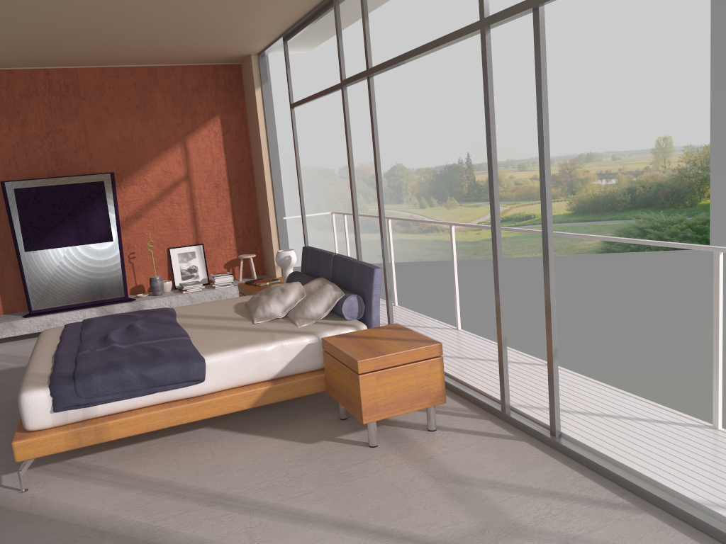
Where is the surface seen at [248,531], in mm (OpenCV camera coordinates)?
(-546, 1240, 2999)

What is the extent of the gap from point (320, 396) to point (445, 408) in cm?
98

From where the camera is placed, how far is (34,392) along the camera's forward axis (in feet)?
11.9

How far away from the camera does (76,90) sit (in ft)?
25.2

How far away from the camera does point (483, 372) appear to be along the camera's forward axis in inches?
184

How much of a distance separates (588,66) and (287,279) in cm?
1990

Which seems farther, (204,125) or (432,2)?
(432,2)

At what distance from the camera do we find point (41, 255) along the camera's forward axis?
7336mm

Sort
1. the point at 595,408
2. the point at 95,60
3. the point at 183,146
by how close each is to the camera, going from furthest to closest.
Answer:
the point at 183,146 → the point at 95,60 → the point at 595,408

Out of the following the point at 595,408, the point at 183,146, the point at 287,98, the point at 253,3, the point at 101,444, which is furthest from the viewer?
the point at 287,98

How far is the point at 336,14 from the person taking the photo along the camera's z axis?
5468mm

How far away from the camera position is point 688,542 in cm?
263

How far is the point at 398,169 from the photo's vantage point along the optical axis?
2476cm

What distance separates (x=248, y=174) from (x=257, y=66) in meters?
1.45

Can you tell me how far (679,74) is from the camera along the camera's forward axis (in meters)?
21.4

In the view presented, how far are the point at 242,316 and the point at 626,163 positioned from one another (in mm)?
20697

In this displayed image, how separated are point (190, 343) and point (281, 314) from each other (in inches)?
29.9

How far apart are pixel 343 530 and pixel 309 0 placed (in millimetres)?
4536

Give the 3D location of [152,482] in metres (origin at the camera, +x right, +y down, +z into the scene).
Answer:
(-1.20, 1.20, 3.58)

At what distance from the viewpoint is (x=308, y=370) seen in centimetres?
428

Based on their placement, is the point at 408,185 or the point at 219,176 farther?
the point at 408,185

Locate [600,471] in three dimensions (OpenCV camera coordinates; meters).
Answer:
(1.21, 1.02, 3.21)
